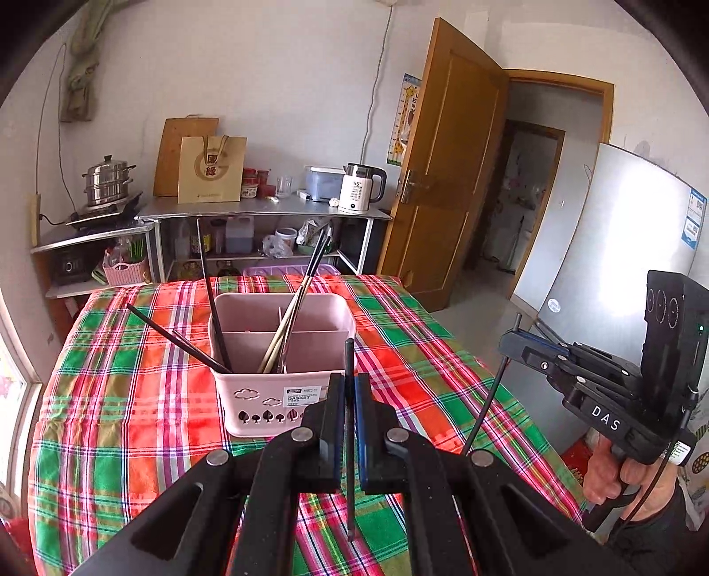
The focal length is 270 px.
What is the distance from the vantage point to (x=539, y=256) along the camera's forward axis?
2270mm

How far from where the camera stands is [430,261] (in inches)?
66.75

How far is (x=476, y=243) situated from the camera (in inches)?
121.02

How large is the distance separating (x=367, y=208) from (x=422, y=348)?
95.0cm

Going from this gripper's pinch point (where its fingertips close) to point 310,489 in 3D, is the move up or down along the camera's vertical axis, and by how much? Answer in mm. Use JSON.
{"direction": "down", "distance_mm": 19}

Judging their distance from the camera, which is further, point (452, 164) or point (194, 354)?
point (452, 164)

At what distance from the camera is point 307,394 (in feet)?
0.882

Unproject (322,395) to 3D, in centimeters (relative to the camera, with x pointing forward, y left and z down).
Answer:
(27.8, 3.1, 9.0)

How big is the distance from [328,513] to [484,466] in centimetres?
24.1

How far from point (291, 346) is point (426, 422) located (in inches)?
8.46

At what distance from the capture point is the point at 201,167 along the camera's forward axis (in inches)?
37.76

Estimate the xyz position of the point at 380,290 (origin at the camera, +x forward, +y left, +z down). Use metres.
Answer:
(0.647, -0.070, -0.046)

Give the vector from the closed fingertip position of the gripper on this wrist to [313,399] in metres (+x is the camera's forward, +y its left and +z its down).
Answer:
(0.146, 0.040, 0.061)

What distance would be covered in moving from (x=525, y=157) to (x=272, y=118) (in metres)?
3.143

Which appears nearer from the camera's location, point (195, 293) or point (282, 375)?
point (282, 375)

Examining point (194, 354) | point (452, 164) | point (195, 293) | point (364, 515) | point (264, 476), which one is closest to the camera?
point (264, 476)

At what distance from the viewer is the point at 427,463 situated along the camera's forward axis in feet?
0.217

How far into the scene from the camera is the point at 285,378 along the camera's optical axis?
0.245 metres

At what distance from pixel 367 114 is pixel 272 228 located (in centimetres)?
92.5

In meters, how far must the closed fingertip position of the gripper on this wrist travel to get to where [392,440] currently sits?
0.056

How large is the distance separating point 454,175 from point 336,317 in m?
1.471

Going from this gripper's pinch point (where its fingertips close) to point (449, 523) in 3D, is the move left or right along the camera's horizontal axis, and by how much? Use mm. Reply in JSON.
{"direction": "right", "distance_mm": 23}

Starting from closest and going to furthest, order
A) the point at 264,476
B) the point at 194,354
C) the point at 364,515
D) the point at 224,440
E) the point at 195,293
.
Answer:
the point at 264,476 < the point at 194,354 < the point at 364,515 < the point at 224,440 < the point at 195,293

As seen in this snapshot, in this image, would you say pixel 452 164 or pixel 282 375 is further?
pixel 452 164

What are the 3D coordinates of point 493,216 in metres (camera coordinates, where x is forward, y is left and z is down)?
(3.009, -1.822, -1.200)

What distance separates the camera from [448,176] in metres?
1.365

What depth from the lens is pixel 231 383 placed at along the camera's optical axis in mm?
233
